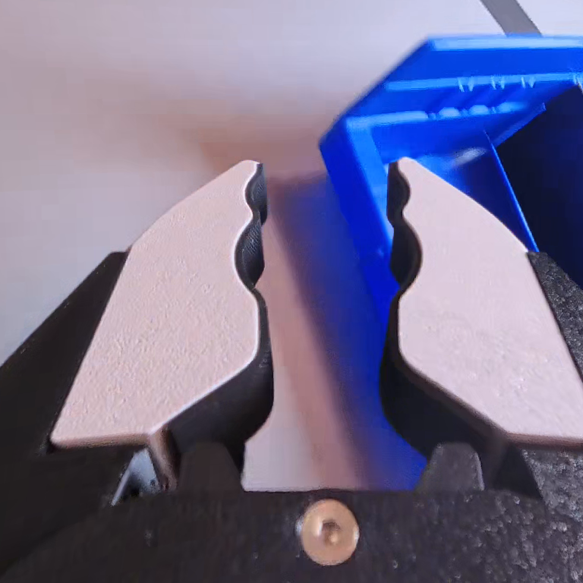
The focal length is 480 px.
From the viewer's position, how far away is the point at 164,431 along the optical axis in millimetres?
70

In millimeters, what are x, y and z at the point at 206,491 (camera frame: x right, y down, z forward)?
(-9, 22, 63)

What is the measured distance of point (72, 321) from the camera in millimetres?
84

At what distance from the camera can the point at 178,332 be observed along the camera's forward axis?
0.266 ft

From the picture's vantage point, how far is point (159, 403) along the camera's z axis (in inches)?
2.84

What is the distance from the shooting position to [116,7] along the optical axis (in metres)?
0.229

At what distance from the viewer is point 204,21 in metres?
0.247

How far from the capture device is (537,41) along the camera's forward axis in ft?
0.621

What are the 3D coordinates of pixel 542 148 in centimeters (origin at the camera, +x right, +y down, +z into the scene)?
(15.8, -9.1, 27.6)

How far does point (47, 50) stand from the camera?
0.214 meters

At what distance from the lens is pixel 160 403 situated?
72 mm
